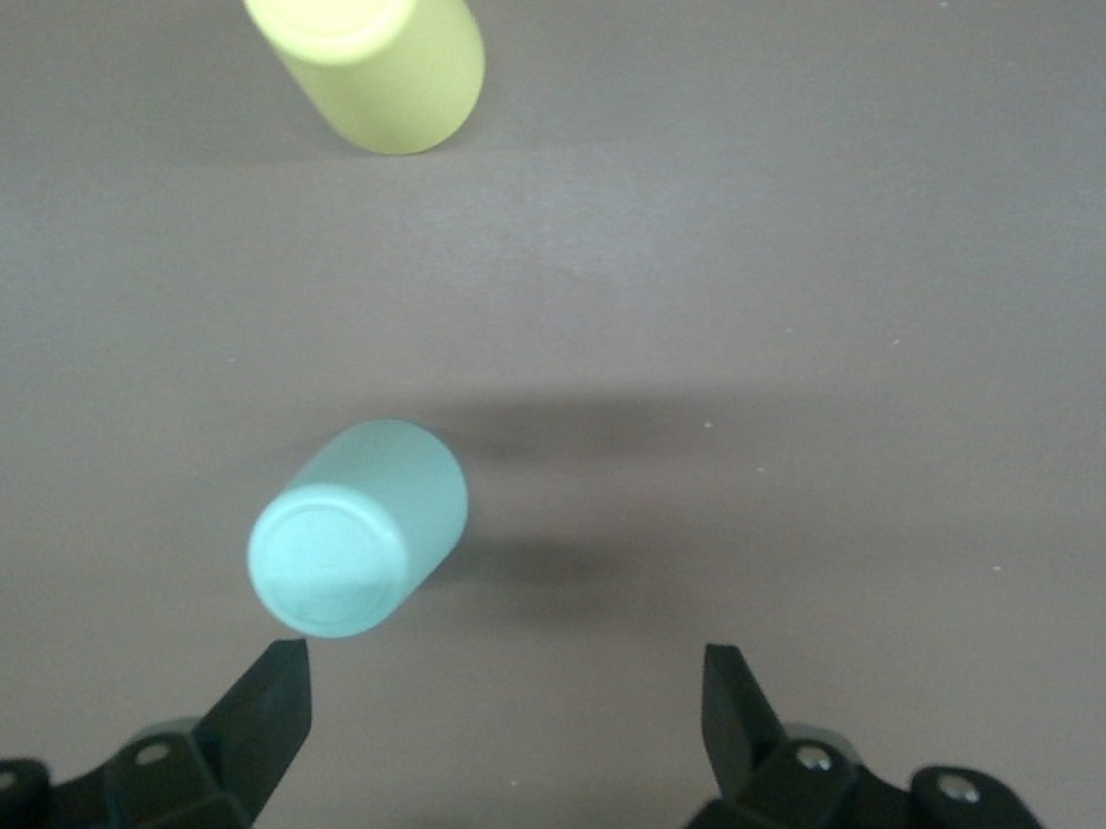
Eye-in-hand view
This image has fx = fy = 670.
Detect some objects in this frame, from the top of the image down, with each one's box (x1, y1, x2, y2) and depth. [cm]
1. yellow-green plastic cup: [244, 0, 486, 154]; 22.4 cm
2. light blue plastic cup: [247, 420, 468, 637]; 23.1 cm

